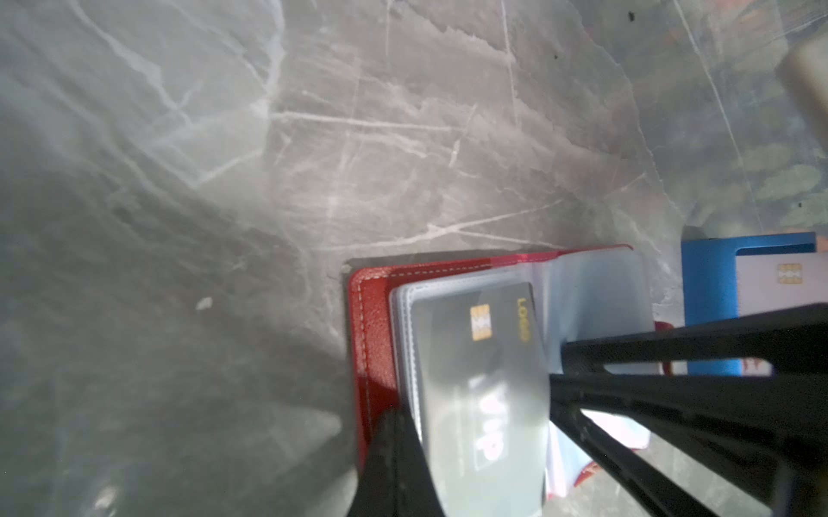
<question>Would the blue tray at (707, 291) remain out ahead of the end effector after it moves 5 centimetres forward?</question>
<answer>Yes.</answer>
<question>If I wanted my jaws lined up with the blue tray at (707, 291), how far would I slide sideways?</question>
<answer>Probably 20.3 centimetres right.</answer>
